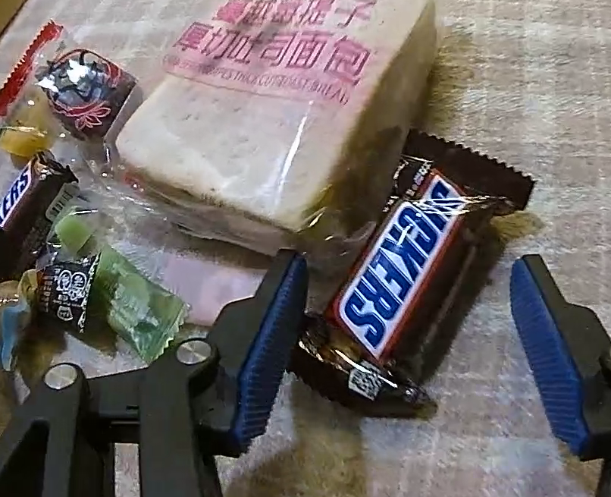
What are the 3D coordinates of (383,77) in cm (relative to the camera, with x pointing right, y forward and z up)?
(2.1, 12.3, 4.8)

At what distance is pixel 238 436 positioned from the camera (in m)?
0.074

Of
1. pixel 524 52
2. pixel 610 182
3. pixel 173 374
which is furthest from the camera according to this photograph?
pixel 524 52

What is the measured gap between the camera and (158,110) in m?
0.145

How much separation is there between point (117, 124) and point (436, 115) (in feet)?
0.389

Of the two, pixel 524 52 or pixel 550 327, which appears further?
pixel 524 52

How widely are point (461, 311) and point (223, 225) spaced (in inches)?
2.85

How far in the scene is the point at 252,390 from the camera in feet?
0.273

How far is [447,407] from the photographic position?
119mm

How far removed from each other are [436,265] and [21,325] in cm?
13.8

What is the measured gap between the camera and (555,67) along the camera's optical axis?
14.6 cm

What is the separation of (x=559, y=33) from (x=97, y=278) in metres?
0.200

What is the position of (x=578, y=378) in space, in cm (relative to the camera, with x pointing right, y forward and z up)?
(4.5, 7.0, -2.5)

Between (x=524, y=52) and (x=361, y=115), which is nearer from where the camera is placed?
(x=361, y=115)

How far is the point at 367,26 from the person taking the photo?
4.88 inches

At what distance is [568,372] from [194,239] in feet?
0.408

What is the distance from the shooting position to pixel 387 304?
0.382 feet

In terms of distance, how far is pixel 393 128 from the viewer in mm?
134

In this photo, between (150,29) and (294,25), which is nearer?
(294,25)

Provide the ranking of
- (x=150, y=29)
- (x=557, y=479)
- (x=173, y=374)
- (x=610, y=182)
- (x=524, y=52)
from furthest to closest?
1. (x=150, y=29)
2. (x=524, y=52)
3. (x=610, y=182)
4. (x=557, y=479)
5. (x=173, y=374)

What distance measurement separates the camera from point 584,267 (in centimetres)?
12.0

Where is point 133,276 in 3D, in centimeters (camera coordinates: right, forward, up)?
(-6.0, 15.6, -1.2)
